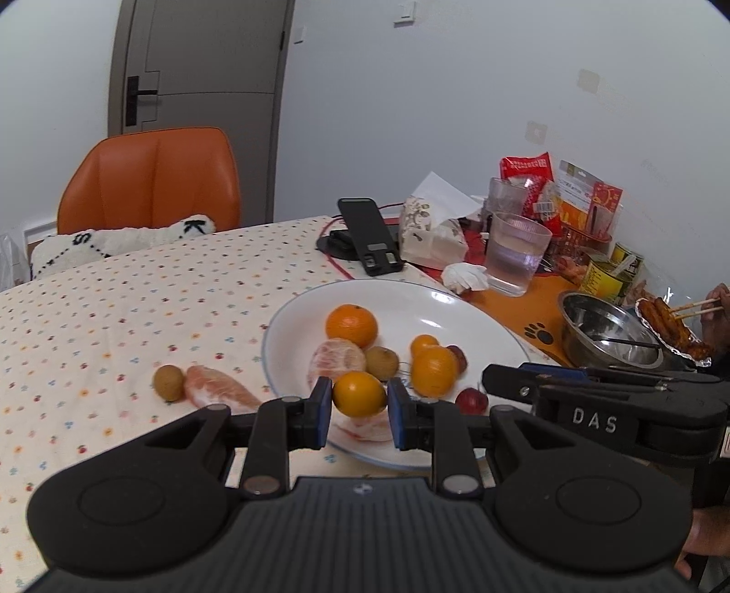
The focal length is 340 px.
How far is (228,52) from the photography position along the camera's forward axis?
1.205 meters

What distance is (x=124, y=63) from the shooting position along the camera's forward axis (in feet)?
2.991

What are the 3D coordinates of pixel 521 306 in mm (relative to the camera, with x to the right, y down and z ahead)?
(213, 3, 419)

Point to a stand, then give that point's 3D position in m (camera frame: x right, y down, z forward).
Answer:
[370, 237], at (0.011, -0.088, 0.442)

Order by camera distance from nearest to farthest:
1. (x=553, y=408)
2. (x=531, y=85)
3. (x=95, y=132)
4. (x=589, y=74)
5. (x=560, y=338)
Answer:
1. (x=553, y=408)
2. (x=560, y=338)
3. (x=589, y=74)
4. (x=531, y=85)
5. (x=95, y=132)

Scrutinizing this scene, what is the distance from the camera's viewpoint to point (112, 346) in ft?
0.808

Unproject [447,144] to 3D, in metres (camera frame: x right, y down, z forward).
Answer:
(0.251, -0.470, 0.900)

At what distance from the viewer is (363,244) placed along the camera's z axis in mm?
433

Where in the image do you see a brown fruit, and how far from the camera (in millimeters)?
(382, 363), 247 millimeters

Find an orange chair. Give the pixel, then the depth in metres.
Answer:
(151, 178), 0.645 metres

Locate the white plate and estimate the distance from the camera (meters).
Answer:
(479, 315), 0.304 meters

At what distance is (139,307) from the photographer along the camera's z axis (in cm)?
30.2

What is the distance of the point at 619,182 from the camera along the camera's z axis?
1.820 ft

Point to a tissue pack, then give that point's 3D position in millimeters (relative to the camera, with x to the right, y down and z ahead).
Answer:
(431, 233), at (94, -96, 443)

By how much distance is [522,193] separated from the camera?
1.810 feet

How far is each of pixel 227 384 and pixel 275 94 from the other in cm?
174.3

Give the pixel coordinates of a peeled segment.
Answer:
[219, 388]

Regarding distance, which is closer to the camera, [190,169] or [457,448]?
[457,448]

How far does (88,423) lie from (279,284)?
0.254 meters

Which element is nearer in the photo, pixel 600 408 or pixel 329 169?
pixel 600 408

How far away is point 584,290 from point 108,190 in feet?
3.128

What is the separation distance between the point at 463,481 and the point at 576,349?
12.44 inches

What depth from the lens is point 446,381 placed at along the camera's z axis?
231 millimetres
